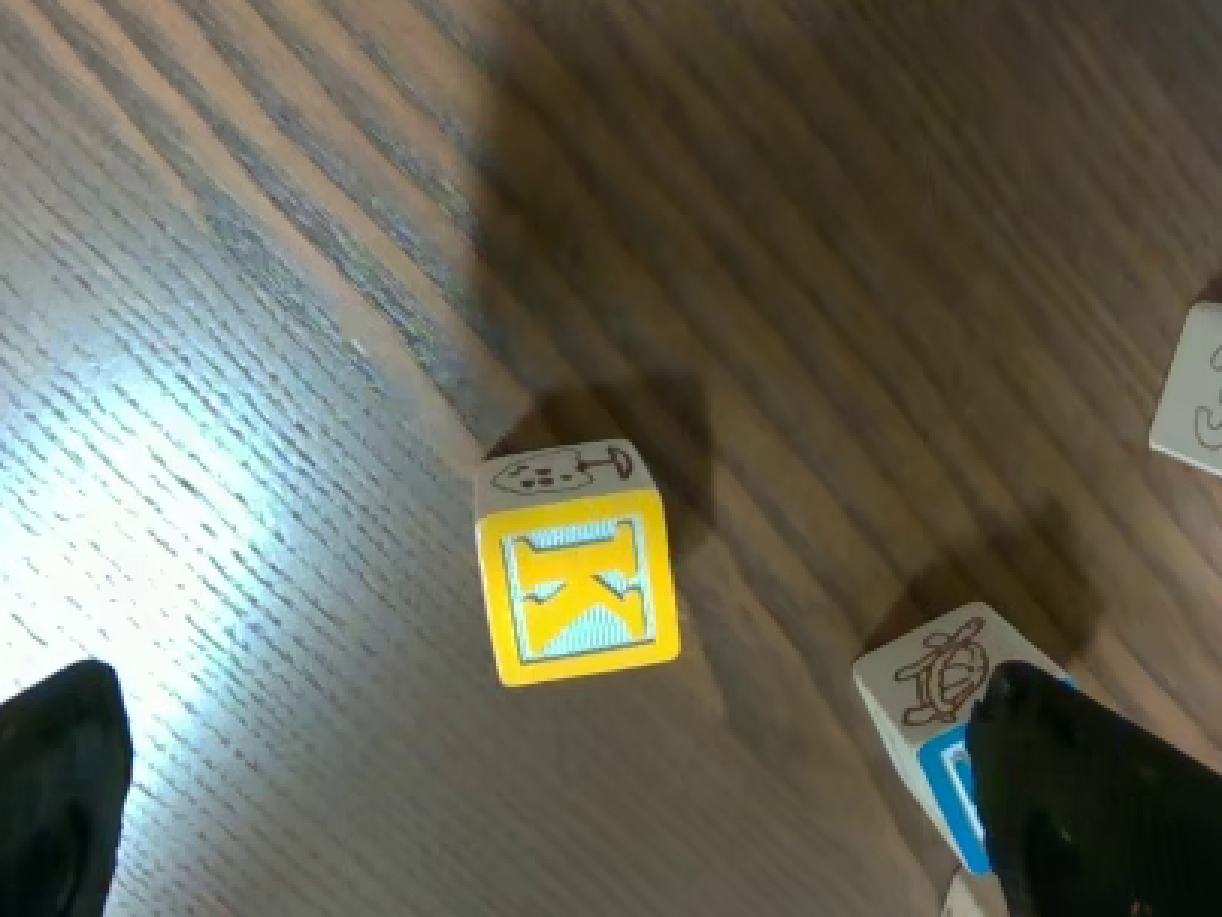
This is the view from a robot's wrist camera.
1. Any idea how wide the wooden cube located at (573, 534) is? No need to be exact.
About 3cm.
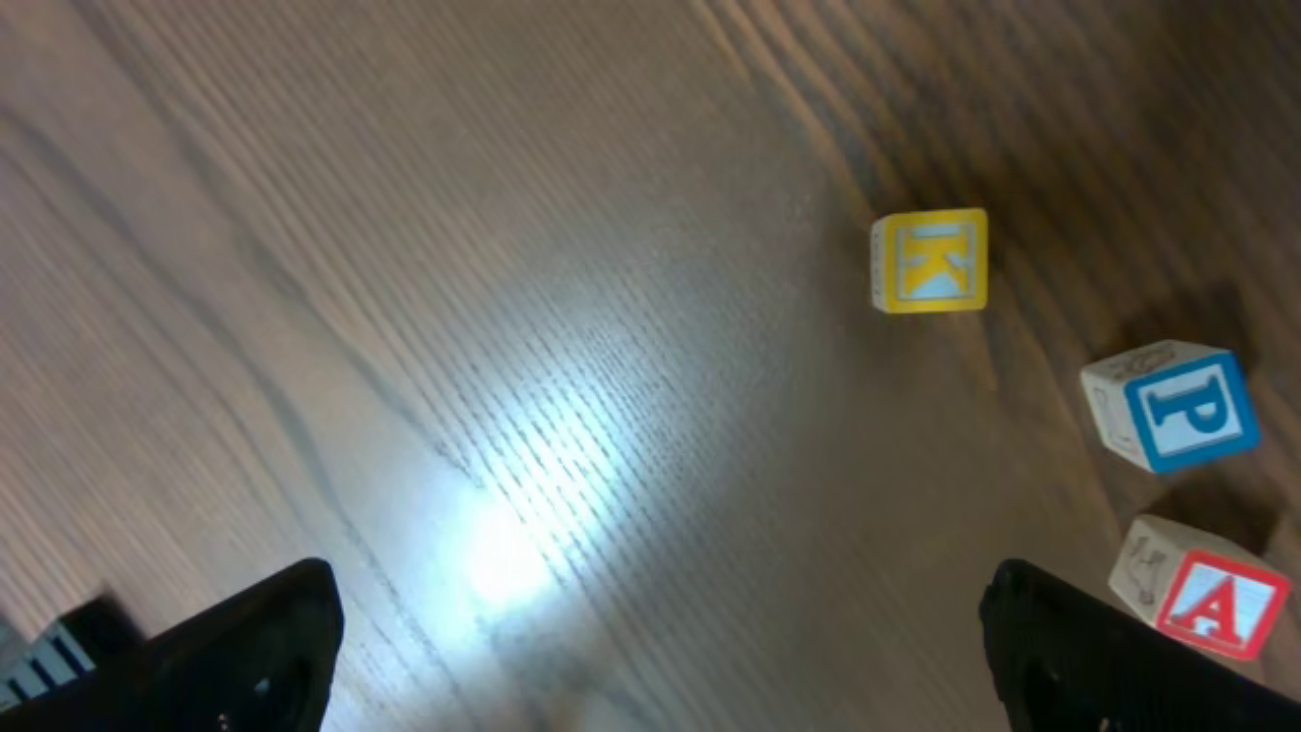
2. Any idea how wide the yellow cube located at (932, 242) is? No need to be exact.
About 3cm.
